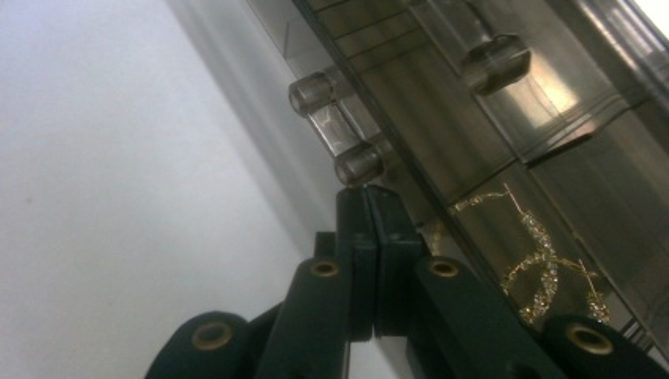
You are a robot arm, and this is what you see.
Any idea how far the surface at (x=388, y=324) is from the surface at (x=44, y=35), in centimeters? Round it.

18 cm.

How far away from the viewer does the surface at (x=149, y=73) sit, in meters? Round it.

0.15 m.

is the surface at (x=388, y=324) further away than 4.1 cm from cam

Yes.

